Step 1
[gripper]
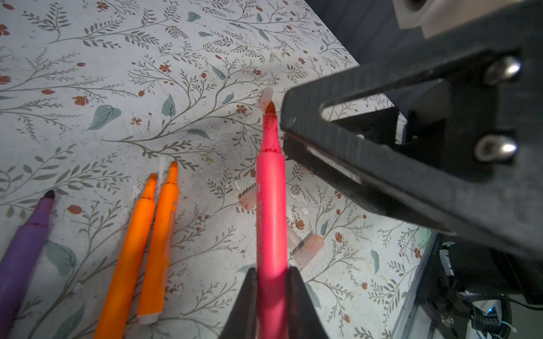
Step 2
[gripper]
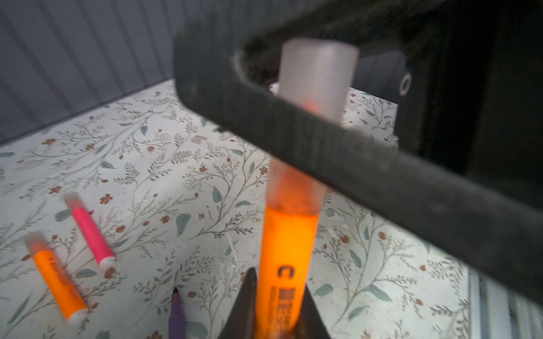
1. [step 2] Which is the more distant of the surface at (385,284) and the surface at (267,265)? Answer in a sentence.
Of the surface at (385,284) and the surface at (267,265), the more distant from the viewpoint is the surface at (385,284).
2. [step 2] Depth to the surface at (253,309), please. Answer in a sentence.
The surface at (253,309) is at a depth of 6.3 centimetres.
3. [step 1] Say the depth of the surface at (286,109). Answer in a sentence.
The surface at (286,109) appears at a camera distance of 7.3 centimetres.
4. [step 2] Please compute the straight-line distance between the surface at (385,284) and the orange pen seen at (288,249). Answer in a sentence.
The actual distance between the surface at (385,284) and the orange pen seen at (288,249) is close to 25.5 centimetres.
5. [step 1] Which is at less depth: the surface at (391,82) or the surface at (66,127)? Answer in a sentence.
Between the surface at (391,82) and the surface at (66,127), the one closer to the camera is the surface at (391,82).
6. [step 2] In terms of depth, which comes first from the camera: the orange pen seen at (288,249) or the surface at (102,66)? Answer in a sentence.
Of the two, the orange pen seen at (288,249) and the surface at (102,66), the one nearest the camera is the orange pen seen at (288,249).
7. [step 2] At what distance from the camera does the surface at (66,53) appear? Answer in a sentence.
The distance from the camera to the surface at (66,53) is 38.0 centimetres.
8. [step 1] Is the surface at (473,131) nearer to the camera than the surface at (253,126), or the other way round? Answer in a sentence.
Between the surface at (253,126) and the surface at (473,131), the one that comes first in depth is the surface at (473,131).
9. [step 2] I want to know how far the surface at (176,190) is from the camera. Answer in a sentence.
The z-distance from the camera to the surface at (176,190) is 30.2 centimetres.
